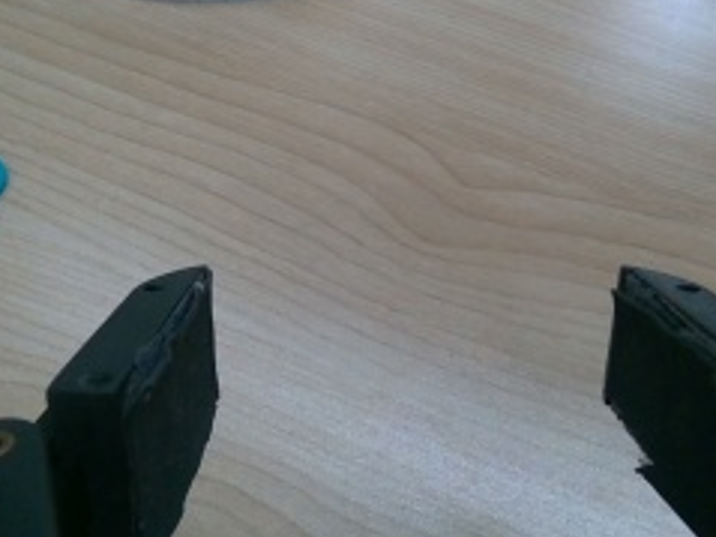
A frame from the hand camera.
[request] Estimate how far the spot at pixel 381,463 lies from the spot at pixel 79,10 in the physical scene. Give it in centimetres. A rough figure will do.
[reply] Around 21 cm, point to point.
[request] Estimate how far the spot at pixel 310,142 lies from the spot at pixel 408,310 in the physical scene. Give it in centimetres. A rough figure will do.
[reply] Around 7 cm, point to point.
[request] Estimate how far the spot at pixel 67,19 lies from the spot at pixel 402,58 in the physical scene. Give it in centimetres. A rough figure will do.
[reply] Around 13 cm, point to point.
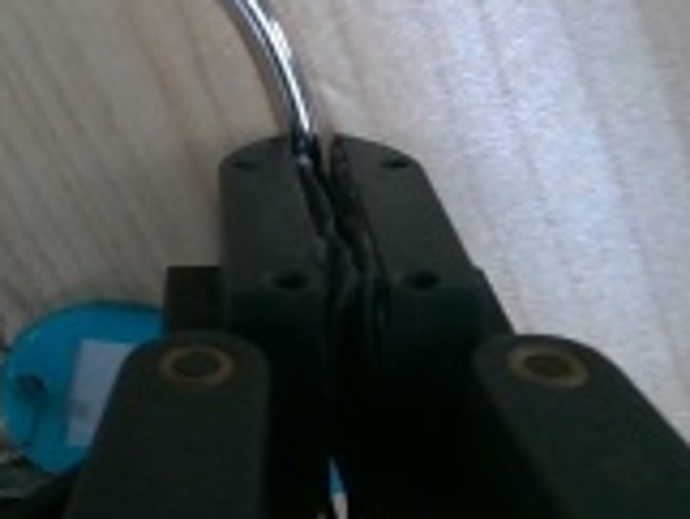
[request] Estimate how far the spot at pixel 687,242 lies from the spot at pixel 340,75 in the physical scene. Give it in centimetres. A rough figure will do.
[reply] Around 5 cm, point to point.
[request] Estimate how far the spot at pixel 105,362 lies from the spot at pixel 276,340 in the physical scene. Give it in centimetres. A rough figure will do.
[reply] Around 3 cm, point to point.
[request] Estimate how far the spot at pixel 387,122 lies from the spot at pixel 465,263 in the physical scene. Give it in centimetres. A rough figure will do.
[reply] Around 3 cm, point to point.
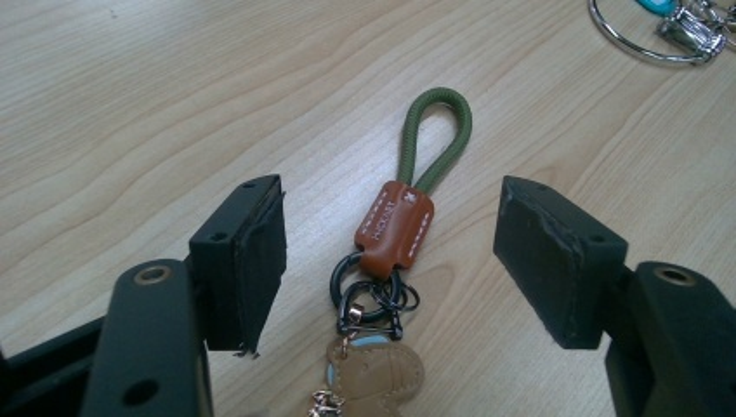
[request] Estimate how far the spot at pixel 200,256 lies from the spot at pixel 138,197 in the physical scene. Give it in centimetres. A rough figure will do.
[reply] Around 10 cm, point to point.
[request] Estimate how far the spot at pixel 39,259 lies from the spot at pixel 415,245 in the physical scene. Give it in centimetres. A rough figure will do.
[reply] Around 14 cm, point to point.
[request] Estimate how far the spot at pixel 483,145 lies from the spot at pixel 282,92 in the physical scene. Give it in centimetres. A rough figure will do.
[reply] Around 10 cm, point to point.
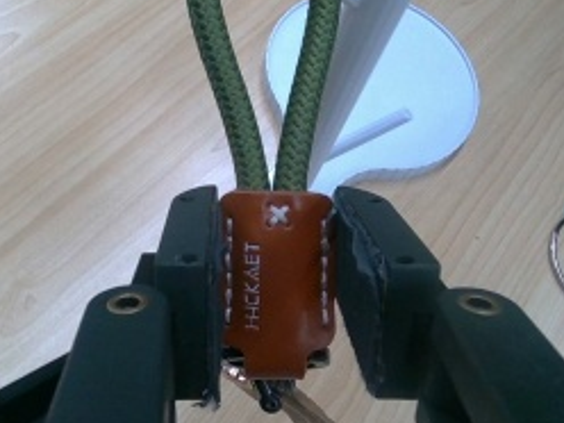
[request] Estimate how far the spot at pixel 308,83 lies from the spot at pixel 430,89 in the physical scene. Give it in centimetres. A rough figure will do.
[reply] Around 31 cm, point to point.
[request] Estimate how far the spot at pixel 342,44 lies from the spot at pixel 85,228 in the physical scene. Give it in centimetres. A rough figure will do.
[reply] Around 21 cm, point to point.
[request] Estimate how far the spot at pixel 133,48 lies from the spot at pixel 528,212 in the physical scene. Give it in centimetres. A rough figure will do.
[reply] Around 32 cm, point to point.
